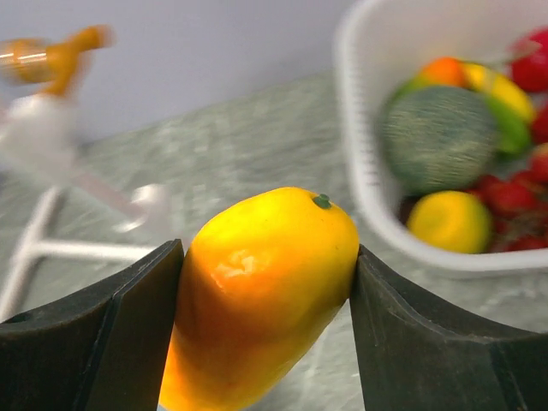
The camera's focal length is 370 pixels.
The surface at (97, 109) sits 26.5 inches from the camera.
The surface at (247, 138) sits 24.0 inches from the camera.
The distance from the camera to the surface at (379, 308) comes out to 3.8 inches.
